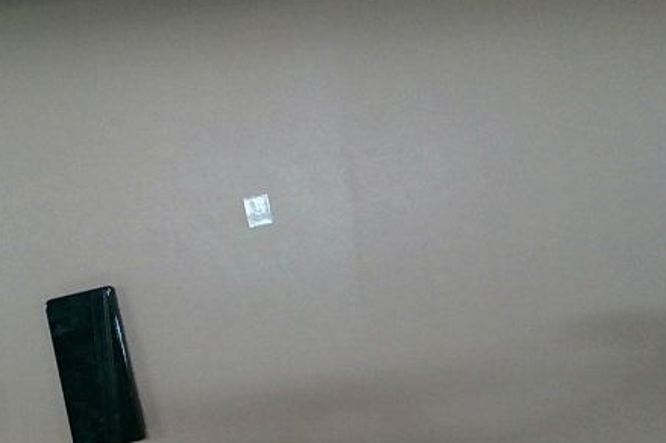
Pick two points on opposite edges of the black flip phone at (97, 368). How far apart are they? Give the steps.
Actual size ≈ 7.3 cm
Edges: (60, 377), (129, 361)
Size in pixels = √((129 - 60)² + (377 - 361)²) = 71 px
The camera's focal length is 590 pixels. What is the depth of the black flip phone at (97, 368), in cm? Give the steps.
Distance from the camera = focal length · actual size / size in pixels = 590 · 7.3 / 71 = 60.7 cm
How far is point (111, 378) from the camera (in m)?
0.586
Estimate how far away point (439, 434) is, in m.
0.573
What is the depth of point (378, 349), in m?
0.577
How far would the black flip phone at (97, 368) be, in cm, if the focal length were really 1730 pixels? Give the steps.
Distance from the camera = focal length · actual size / size in pixels = 1730 · 7.3 / 71 = 177.9 cm
